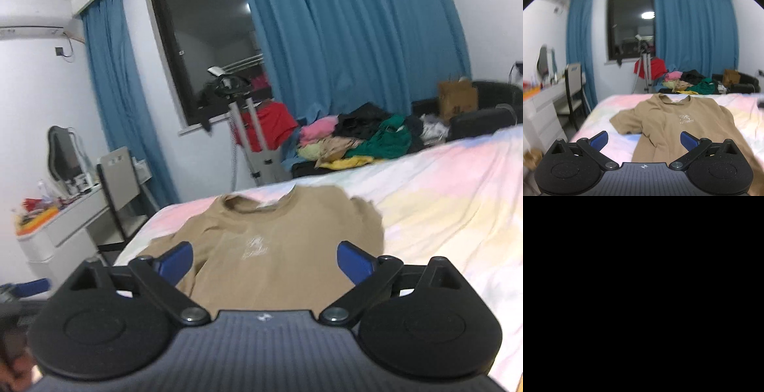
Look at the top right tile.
* **more distant: the bed @ (616, 142) or the point at (722, 63):** point at (722, 63)
* **more distant: the point at (593, 47) or the point at (557, 120):** point at (593, 47)
* **more distant: the point at (720, 126) or the point at (631, 76):** point at (631, 76)
* **the point at (620, 66) distance to camera (metres):** 1.67
